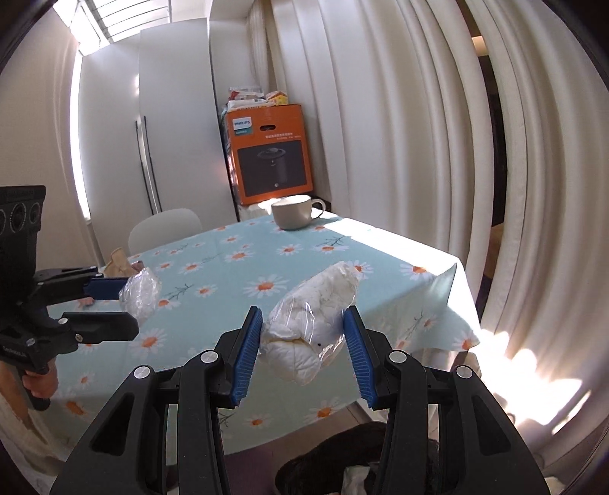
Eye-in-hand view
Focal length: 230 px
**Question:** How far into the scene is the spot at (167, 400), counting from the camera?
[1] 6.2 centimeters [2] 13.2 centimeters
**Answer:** 1

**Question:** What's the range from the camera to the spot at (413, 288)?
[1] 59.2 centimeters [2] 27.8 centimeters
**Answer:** 2

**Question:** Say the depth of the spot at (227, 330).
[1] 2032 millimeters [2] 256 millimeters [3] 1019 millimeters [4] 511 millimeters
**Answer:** 2

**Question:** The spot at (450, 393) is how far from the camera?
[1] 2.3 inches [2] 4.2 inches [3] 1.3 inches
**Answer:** 1

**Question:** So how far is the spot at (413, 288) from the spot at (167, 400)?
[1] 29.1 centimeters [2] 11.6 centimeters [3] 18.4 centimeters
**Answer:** 1

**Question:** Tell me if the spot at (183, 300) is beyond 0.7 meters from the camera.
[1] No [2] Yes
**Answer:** 1

